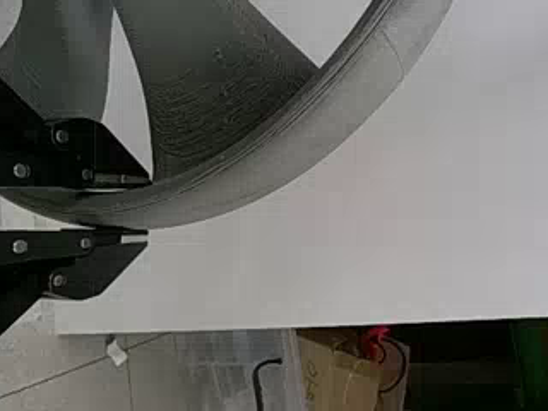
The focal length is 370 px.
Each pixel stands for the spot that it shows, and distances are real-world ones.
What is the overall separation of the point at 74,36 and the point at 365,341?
2.435 ft

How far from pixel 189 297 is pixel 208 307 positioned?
0.032m

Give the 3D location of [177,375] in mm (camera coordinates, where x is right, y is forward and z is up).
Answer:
(-221, 858, -393)

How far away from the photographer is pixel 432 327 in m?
1.239

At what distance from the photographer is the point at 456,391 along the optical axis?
1131 mm

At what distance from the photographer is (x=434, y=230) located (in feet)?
1.173

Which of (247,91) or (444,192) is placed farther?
(444,192)

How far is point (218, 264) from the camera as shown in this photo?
0.473 m

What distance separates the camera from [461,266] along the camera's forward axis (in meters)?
0.344

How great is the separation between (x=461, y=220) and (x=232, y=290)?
275 millimetres

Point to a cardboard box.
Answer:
[339, 374]

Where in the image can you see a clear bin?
(232,367)

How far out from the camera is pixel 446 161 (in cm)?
35.4

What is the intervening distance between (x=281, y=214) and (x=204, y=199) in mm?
320

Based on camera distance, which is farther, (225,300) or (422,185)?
(225,300)

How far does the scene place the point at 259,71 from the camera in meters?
0.139

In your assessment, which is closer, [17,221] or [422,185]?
[422,185]

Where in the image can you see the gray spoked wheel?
[309, 142]

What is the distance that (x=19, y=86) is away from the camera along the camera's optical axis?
0.575 ft

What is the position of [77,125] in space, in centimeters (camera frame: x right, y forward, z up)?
(-5.9, 11.5, 2.4)
